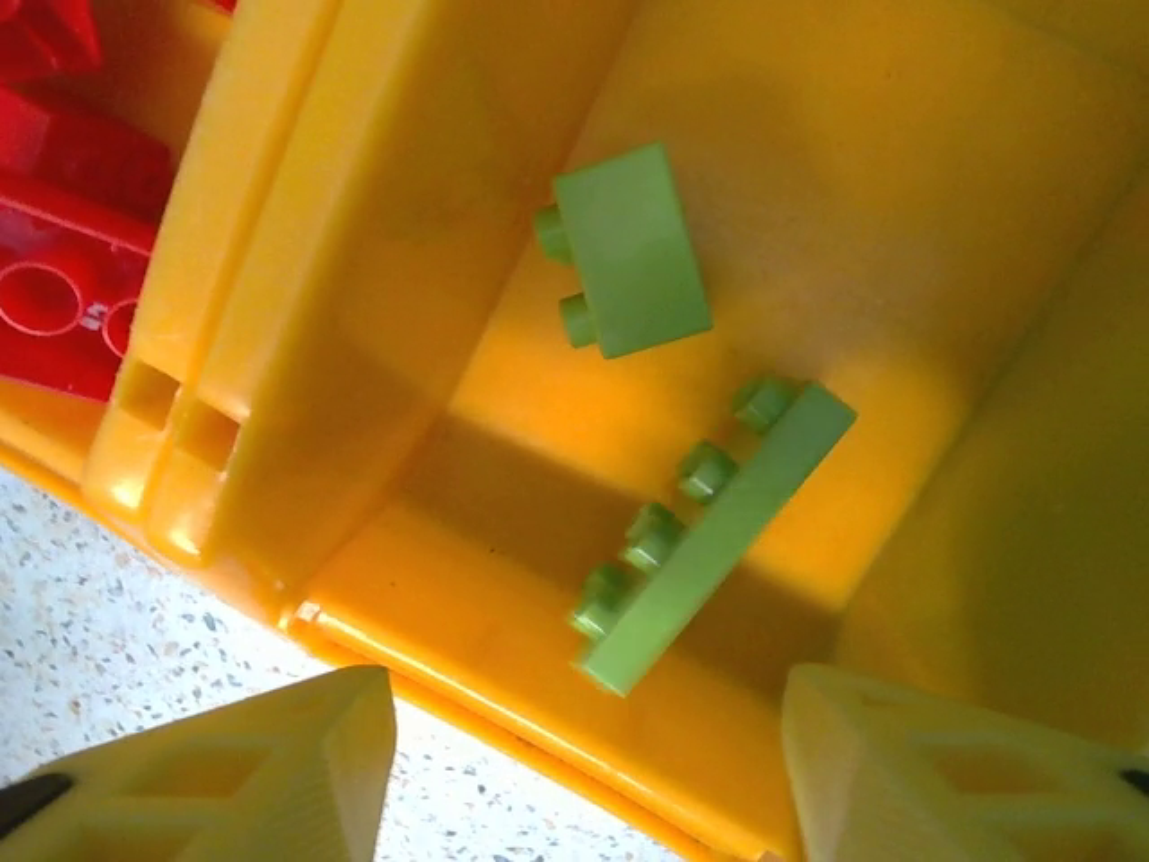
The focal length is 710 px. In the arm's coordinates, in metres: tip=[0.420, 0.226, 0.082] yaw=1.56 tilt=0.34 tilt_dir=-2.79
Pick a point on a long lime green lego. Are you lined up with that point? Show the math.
Long lime green lego: pixel (632, 618)
Spot straight below the gripper: (608, 609)
Offset right in the image ≈ 0.005 m
Offset up in the image ≈ -0.001 m
Image right, in the arm's axes = (cos(yaw), sin(yaw)) = (cos(1.56), sin(1.56)) = (0.011, 1.000)
Image up, in the arm's axes = (-sin(yaw), cos(yaw)) = (-1.000, 0.011)
Move = offset right × image right + offset up × image up = 0.005 × (0.011, 1.000) + (-0.001) × (-1.000, 0.011) = (0.001, 0.005) m
New position = tip + move = (0.420, 0.226) + (0.001, 0.005) = (0.421, 0.231) m
Length of the move = √(0.001² + 0.005²) = 0.005 m
Lined up (within 0.02 m)? 0.005 < 0.02, so yes
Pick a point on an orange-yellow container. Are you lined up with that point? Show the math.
Orange-yellow container: pixel (356, 430)
Spot straight below the gripper: (608, 609)
Offset right in the image ≈ -0.039 m
Offset up in the image ≈ 0.033 m
Image right, in the arm's axes = (cos(yaw), sin(yaw)) = (cos(1.56), sin(1.56)) = (0.011, 1.000)
Image up, in the arm's axes = (-sin(yaw), cos(yaw)) = (-1.000, 0.011)
Move = offset right × image right + offset up × image up = -0.039 × (0.011, 1.000) + 0.033 × (-1.000, 0.011) = (-0.033, -0.039) m
New position = tip + move = (0.420, 0.226) + (-0.033, -0.039) = (0.387, 0.187) m
Length of the move = √((-0.033)² + (-0.039)²) = 0.051 m
Lined up (within 0.02 m)? 0.051 ≥ 0.02, so no
